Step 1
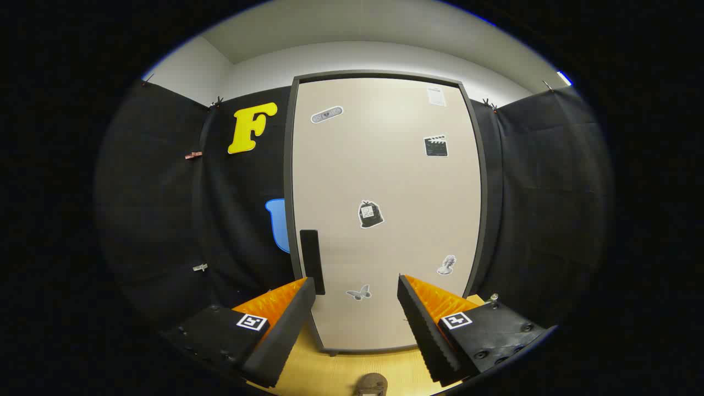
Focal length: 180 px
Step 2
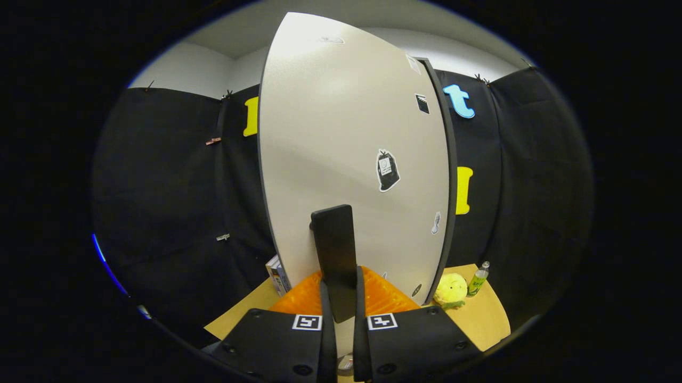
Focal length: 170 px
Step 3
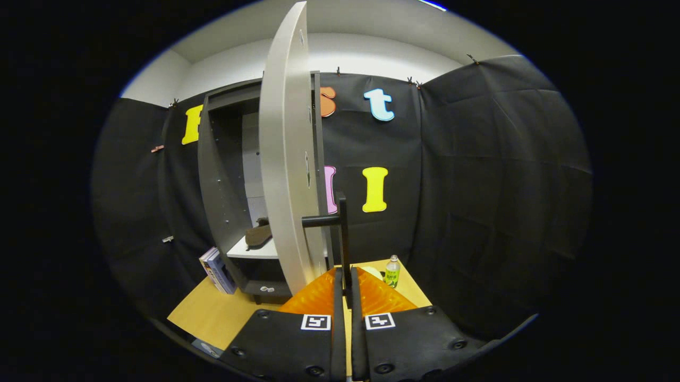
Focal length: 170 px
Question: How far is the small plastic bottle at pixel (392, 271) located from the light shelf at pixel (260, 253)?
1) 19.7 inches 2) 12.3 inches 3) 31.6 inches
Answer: 1

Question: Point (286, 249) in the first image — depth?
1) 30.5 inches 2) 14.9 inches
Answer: 1

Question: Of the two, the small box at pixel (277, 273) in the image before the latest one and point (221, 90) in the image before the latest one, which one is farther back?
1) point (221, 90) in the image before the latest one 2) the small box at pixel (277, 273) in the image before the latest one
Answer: 1

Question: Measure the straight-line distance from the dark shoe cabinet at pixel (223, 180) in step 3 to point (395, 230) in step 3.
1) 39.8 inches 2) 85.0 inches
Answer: 1

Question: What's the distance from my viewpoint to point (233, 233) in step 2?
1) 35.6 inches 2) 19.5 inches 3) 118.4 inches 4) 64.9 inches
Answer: 1

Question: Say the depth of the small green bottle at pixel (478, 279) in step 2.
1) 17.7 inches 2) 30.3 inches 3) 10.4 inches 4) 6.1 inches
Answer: 1

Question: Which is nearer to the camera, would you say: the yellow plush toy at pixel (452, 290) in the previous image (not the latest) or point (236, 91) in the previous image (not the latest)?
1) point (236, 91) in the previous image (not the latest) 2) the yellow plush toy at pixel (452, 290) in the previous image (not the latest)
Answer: 2

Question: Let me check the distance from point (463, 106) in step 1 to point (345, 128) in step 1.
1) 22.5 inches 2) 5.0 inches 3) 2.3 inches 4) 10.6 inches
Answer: 4

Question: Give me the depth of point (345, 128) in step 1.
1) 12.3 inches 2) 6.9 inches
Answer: 1

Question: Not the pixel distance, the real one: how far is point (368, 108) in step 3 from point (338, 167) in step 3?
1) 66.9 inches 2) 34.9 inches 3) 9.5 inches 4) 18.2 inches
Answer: 4

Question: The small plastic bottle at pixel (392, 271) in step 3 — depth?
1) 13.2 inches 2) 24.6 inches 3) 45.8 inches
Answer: 2

